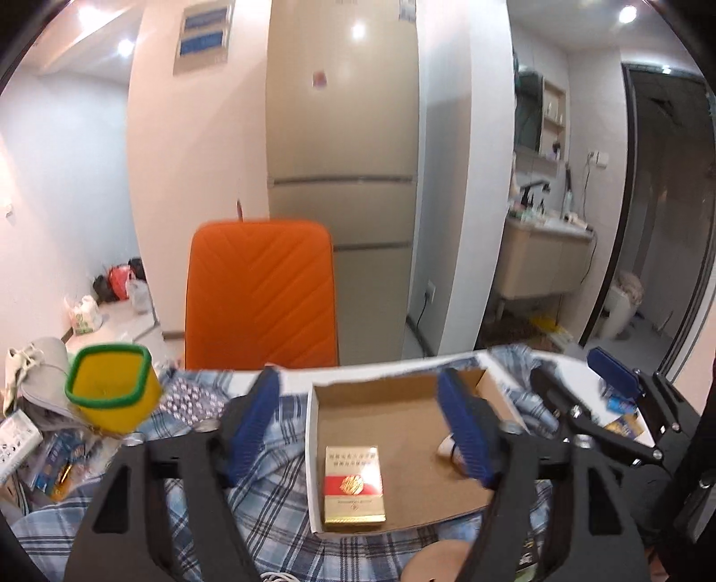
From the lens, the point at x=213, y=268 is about 544 mm away.
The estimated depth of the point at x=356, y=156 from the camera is 815 mm.
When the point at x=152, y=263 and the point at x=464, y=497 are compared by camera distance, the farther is the point at x=152, y=263.
